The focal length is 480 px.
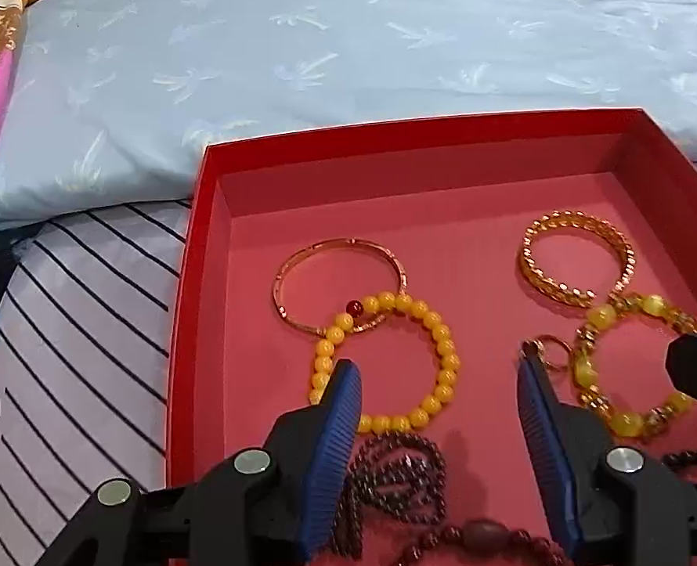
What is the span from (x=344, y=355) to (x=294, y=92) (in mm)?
159

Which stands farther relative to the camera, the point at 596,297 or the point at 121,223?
the point at 121,223

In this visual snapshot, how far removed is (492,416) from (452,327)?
0.045 m

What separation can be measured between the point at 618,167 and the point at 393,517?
234 millimetres

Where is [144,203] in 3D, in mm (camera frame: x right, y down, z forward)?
(-127, -46, 274)

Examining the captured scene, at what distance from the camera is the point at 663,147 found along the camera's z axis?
0.209 m

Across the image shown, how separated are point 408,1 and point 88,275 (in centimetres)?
31.8

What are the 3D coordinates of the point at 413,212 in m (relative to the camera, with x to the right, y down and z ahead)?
(0.034, -0.037, 0.250)

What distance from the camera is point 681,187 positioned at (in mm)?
200

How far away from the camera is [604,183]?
25.2 centimetres

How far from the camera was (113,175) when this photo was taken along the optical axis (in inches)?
9.59

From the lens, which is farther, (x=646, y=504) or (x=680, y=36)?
(x=680, y=36)

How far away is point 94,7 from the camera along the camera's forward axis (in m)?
0.422

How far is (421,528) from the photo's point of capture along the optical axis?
0.515 feet

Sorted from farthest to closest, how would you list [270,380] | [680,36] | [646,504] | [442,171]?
[680,36], [442,171], [270,380], [646,504]

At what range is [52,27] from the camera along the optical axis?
0.398m

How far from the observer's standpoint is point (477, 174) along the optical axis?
0.251 metres

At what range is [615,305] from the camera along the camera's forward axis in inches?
7.82

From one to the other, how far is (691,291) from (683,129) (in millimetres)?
112

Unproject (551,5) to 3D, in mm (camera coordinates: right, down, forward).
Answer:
(170, -244, 344)

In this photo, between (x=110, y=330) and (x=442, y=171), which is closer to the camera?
(x=110, y=330)

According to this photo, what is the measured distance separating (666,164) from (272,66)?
24.7 centimetres

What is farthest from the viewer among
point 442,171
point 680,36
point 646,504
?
point 680,36
